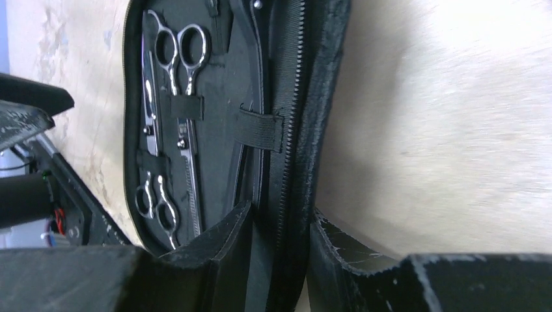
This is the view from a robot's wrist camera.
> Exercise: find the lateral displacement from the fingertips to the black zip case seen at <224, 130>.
Left by 3.2 centimeters
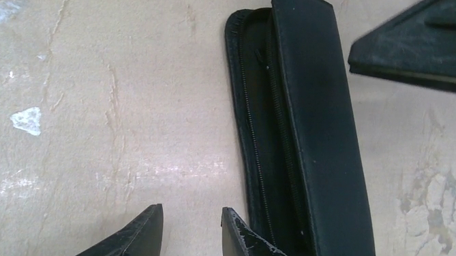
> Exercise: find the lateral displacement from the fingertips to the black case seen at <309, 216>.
Right by 8.2 centimeters
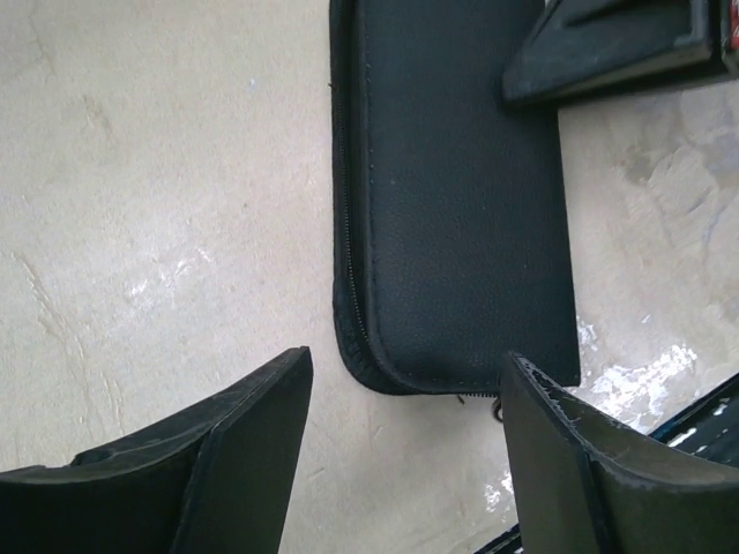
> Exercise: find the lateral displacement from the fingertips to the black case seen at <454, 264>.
Right by 1.8 centimeters
